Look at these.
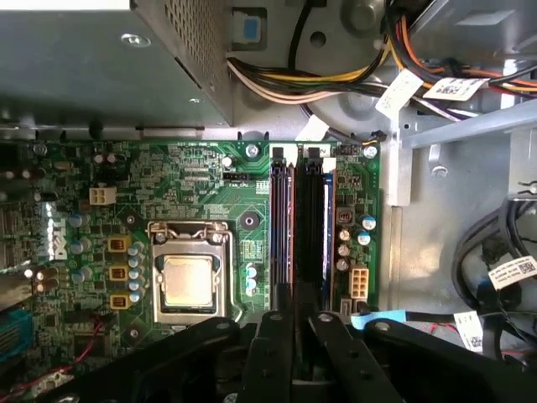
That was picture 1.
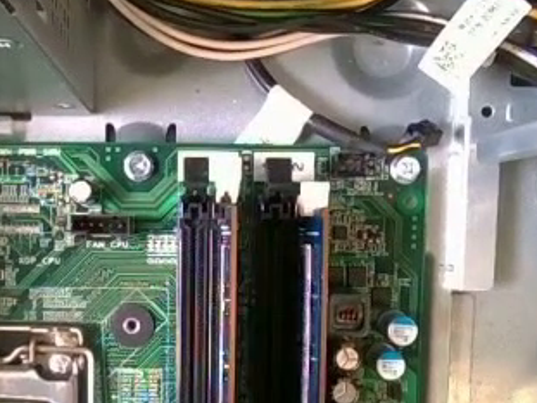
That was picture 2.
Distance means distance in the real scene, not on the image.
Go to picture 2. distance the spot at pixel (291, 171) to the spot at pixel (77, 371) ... 0.08m
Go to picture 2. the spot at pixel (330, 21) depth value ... 0.20m
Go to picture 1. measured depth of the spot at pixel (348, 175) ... 0.21m
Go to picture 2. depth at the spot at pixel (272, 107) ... 0.19m
